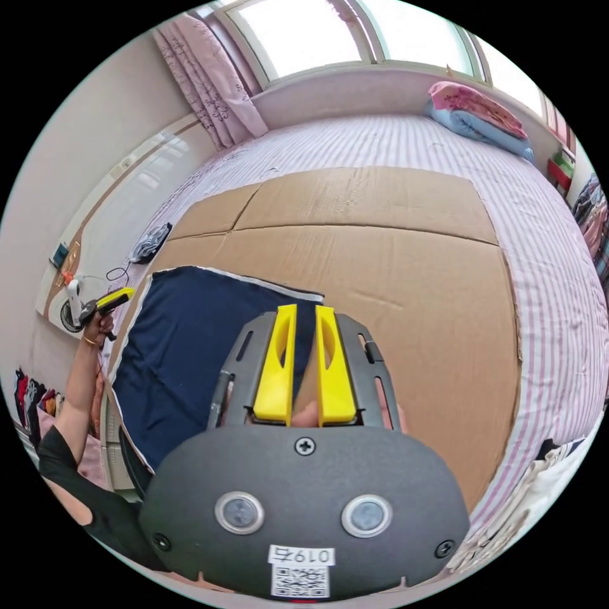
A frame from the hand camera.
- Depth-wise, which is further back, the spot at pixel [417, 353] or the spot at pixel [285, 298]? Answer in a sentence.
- I'd go with the spot at pixel [285, 298].
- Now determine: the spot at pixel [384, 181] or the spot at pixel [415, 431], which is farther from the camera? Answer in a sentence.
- I think the spot at pixel [384, 181].
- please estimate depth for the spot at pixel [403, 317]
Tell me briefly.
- Looks like 27.4 centimetres.
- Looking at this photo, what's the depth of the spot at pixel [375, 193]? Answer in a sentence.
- It's 41.1 centimetres away.
